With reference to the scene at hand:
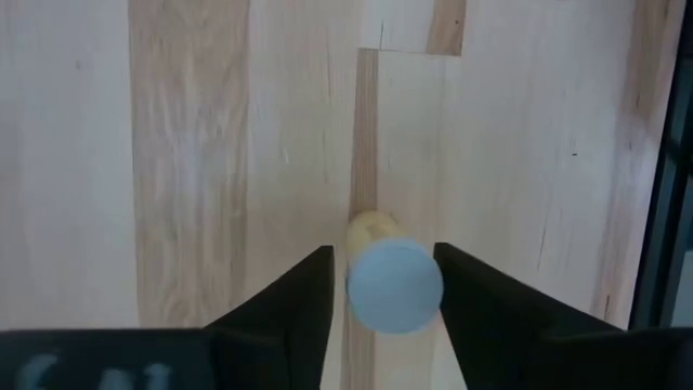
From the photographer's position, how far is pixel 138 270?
153mm

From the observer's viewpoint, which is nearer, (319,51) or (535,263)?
(319,51)

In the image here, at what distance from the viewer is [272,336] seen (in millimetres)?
56

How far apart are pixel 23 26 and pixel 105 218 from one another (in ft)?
0.262

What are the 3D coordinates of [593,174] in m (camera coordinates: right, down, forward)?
(0.114, -0.011, 0.161)

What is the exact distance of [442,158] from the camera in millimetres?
156

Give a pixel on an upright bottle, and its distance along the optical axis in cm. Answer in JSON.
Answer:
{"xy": [394, 284], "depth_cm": 9.8}

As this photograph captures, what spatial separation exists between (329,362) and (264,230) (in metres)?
0.070

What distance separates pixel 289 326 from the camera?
60mm

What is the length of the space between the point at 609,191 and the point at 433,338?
108mm

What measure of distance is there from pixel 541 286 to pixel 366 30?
0.469 feet

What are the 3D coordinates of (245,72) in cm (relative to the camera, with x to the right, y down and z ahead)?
(-4.3, -5.2, 14.4)

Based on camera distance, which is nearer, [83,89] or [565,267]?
[83,89]

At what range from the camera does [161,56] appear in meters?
0.141

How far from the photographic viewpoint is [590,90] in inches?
6.14

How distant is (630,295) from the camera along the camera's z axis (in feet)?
0.561

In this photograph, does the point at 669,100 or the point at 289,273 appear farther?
the point at 669,100

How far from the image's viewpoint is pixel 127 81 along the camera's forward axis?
0.141 metres
